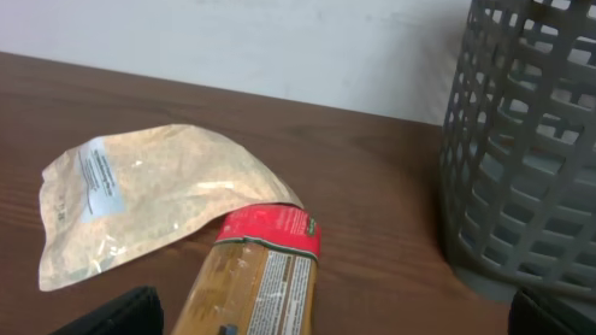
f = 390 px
<question>What's the depth to the pale packet near column 134, row 194?</question>
<answer>approximately 329 millimetres</answer>
<question>What's the camera depth reading for the spot at pixel column 196, row 130?</question>
<answer>approximately 391 millimetres</answer>
<question>How far does the spot at pixel column 440, row 319 lie from the point of view of this shot?</question>
<answer>approximately 298 millimetres</answer>
<question>From where this photo was taken, how far away is the spot at pixel column 290, row 275?</question>
<answer>approximately 281 millimetres</answer>
<question>Is the spot at pixel column 83, row 289 or the spot at pixel column 317, row 18 the nearer one?</question>
<answer>the spot at pixel column 83, row 289</answer>
<question>distance the pale packet near column 134, row 194 and the spot at pixel column 290, row 275</question>
<answer>approximately 148 millimetres</answer>
